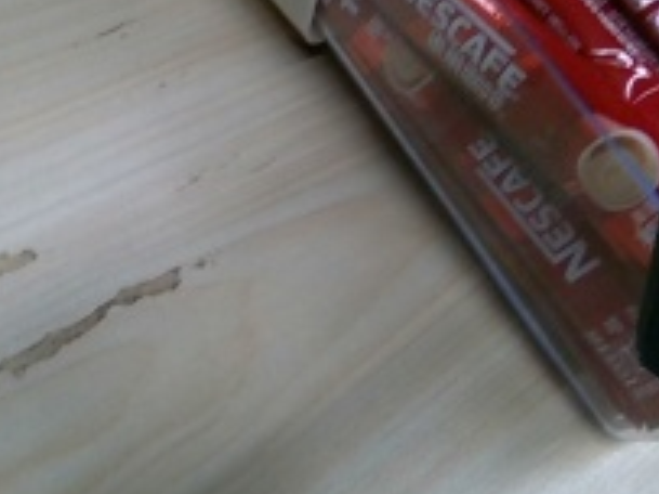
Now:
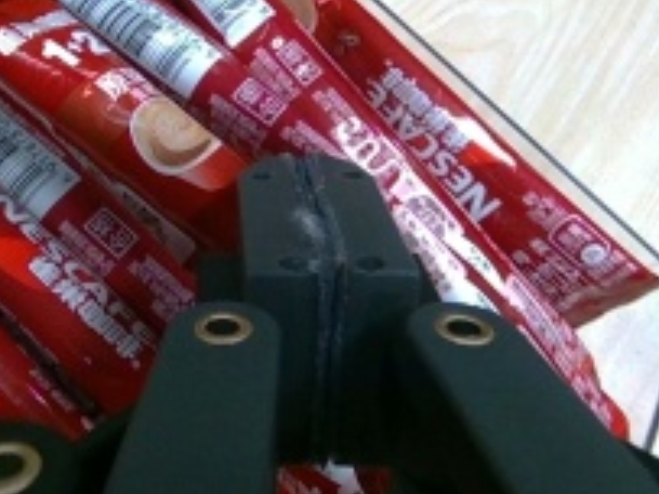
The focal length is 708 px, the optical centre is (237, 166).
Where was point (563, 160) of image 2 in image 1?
out of view
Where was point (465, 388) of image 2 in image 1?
on the gripper
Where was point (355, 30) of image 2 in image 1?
out of view
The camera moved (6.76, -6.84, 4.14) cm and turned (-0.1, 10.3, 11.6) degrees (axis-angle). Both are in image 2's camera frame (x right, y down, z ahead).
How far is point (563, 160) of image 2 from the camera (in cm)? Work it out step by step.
Match in image 1: out of view, so can't triangulate
Depth ≈ 24.3 cm
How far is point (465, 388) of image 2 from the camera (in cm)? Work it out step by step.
Match in image 1: it moves with the camera, so can't triangulate
Depth ≈ 6.2 cm
